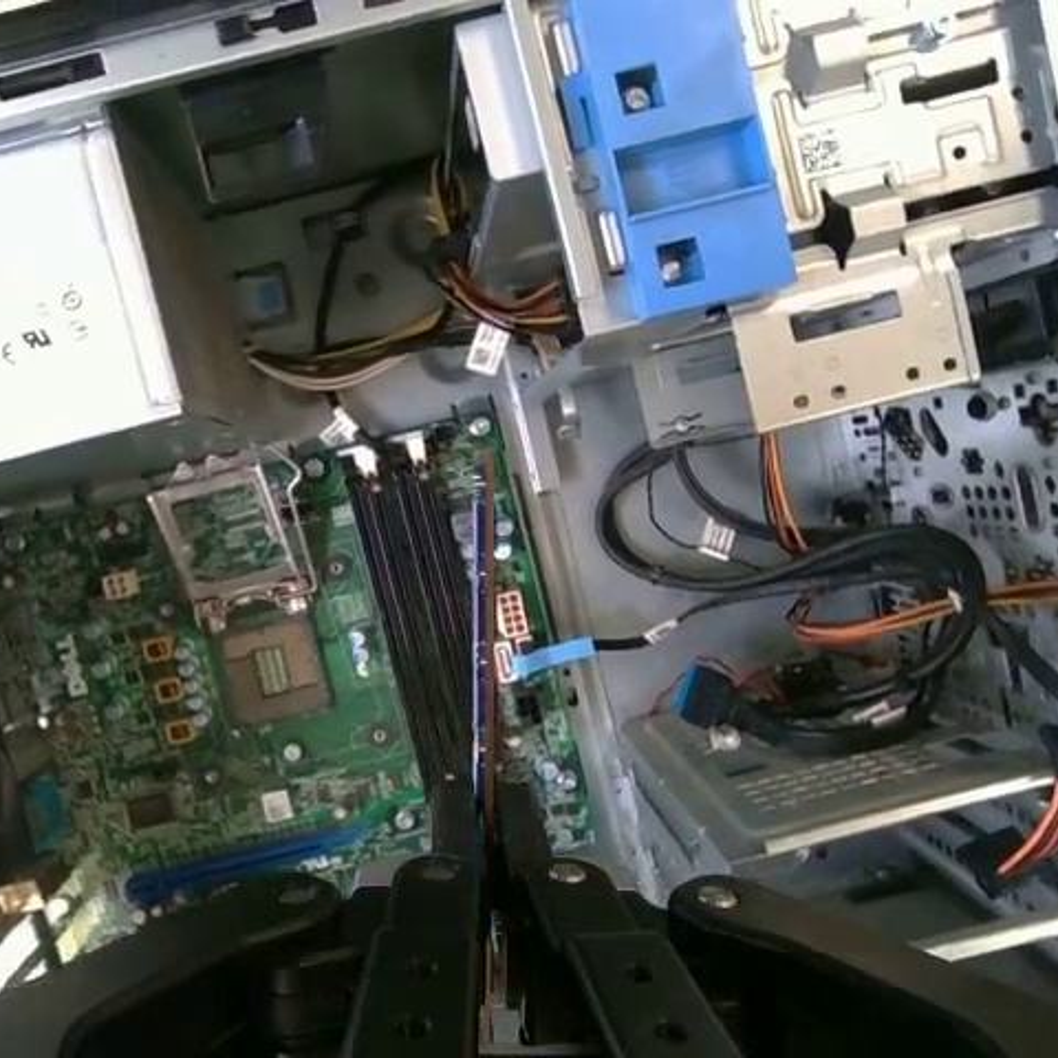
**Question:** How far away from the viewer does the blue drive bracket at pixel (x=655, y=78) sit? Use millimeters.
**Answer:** In camera coordinates, the blue drive bracket at pixel (x=655, y=78) has a depth of 213 millimeters.

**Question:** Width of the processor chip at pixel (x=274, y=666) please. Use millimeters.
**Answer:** The breadth of the processor chip at pixel (x=274, y=666) is about 40 millimeters.

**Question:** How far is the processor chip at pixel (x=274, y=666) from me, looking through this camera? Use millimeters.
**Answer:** Looking through the camera, the processor chip at pixel (x=274, y=666) is about 374 millimeters away.

